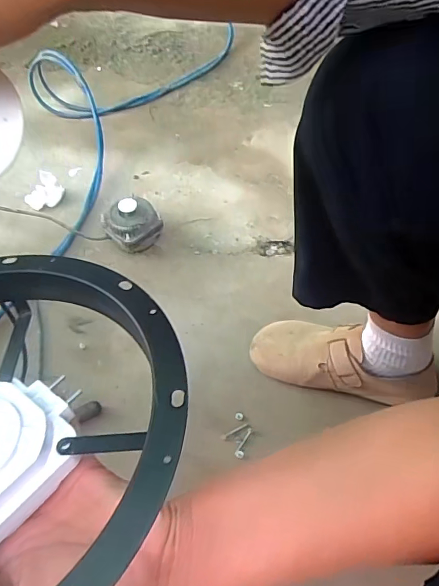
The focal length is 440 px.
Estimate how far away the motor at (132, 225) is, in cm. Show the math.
Endpoints: (112, 203), (153, 244)
Real size ≈ 9.9 cm
Size in pixels = √((153 - 112)² + (244 - 203)²) = 58 px
Distance = focal length · real size / size in pixels = 440 · 9.9 / 58 = 75.1 cm
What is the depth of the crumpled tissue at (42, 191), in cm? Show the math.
Endpoints: (53, 175), (34, 210)
Real size ≈ 7.5 cm
Size in pixels = √((53 - 34)² + (210 - 175)²) = 40 px
Distance = focal length · real size / size in pixels = 440 · 7.5 / 40 = 82.5 cm
